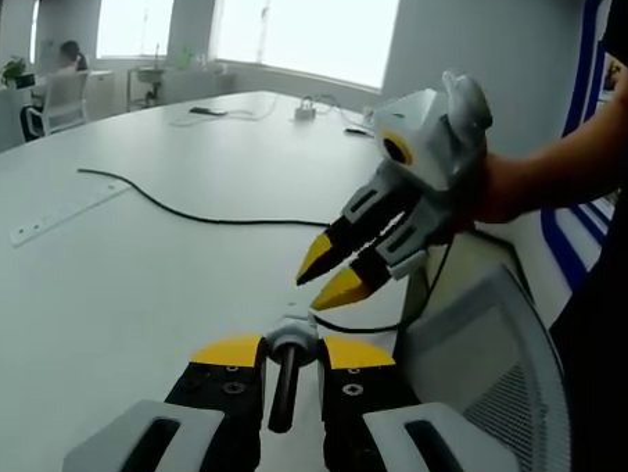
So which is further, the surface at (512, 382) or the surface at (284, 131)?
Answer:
the surface at (284, 131)
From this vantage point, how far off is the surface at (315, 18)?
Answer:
2.14 meters
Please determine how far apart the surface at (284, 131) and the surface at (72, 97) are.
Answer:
2.30 meters
